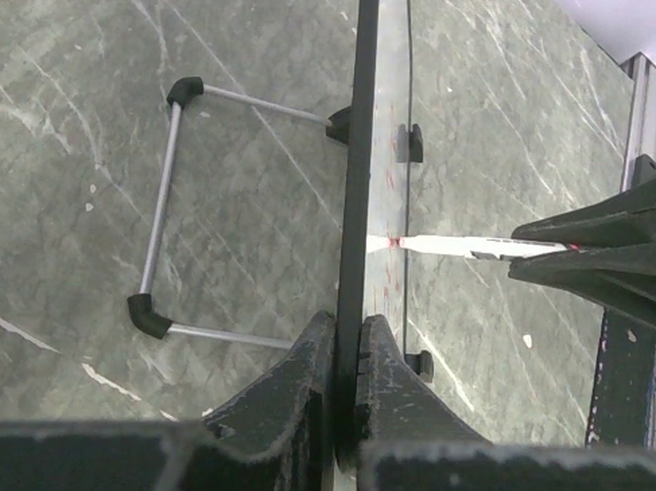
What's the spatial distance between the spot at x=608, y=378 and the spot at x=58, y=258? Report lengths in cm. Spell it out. Forty centimetres.
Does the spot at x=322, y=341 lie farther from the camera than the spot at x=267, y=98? Nope.
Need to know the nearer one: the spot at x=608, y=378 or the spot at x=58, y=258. The spot at x=58, y=258.
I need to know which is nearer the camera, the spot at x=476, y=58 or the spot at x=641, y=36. The spot at x=476, y=58.
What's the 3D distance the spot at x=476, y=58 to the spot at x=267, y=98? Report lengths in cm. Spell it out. Twenty-three centimetres.
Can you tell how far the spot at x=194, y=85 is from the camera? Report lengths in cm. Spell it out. Thirty-five centimetres.
